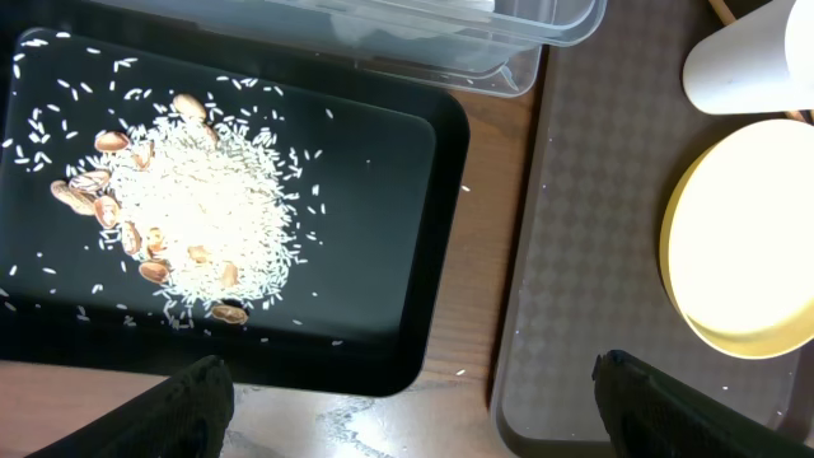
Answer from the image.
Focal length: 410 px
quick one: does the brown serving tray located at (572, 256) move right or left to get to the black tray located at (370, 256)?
Left.
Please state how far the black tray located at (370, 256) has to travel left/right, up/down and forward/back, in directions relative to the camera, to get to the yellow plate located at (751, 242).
30.3 centimeters right, 0.8 centimeters up, 5.1 centimeters forward.
